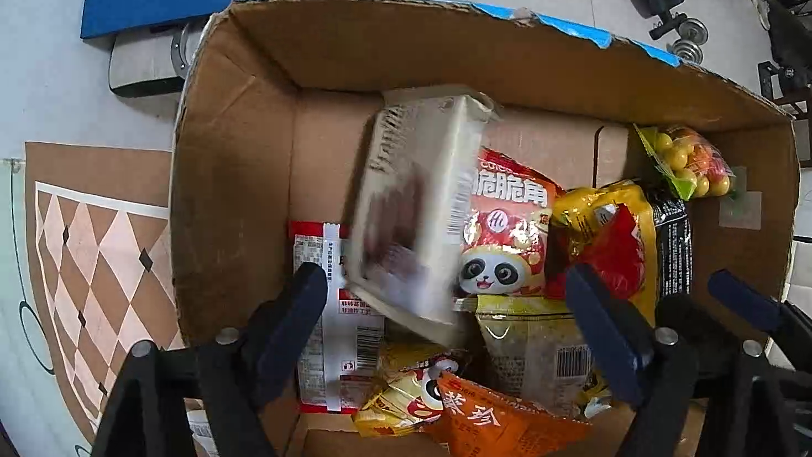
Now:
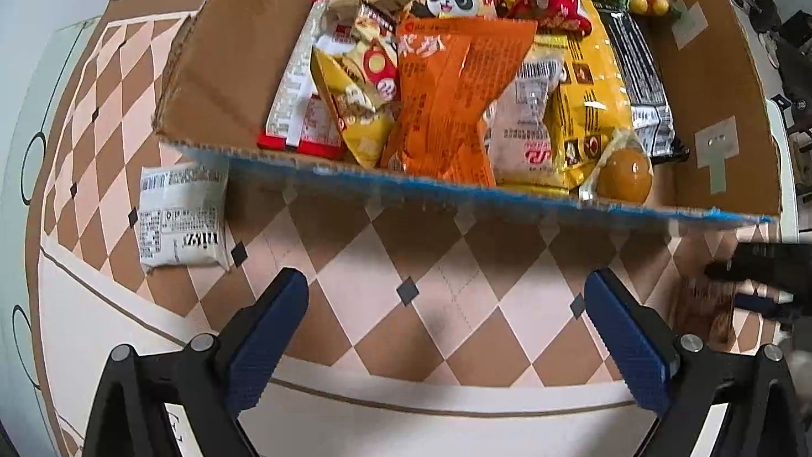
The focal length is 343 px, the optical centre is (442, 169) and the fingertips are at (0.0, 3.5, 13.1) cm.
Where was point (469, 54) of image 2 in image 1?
[524, 434]
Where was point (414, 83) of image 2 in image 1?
[466, 436]
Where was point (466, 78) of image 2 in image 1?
[519, 448]
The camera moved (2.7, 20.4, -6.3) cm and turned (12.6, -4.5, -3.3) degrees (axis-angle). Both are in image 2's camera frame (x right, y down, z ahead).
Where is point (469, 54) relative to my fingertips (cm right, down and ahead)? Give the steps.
Same point in image 1: (524, 434)
Lens distortion: too large to triangulate
Estimated depth ~ 15.3 cm
Right of the camera ~ 1.2 cm
Down from the camera ~ -5.4 cm
From the fingertips = (right, down, depth) - fingertips = (1.2, -5.4, 15.3) - (0.0, 3.5, 13.1) = (1.2, -8.9, 2.2) cm
Between the fingers? no
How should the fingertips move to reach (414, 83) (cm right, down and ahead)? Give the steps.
Same point in image 1: (466, 436)
Lens distortion: too large to triangulate
Estimated depth ~ 16.3 cm
Right of the camera = (x - centre x) * depth / focal length = (414 - 442) * 16.3 / 343 = -1.3 cm
Down from the camera = (y - centre y) * depth / focal length = (83 - 169) * 16.3 / 343 = -4.1 cm
From the fingertips = (right, down, depth) - fingertips = (-1.3, -4.1, 16.3) - (0.0, 3.5, 13.1) = (-1.3, -7.6, 3.2) cm
Between the fingers? no
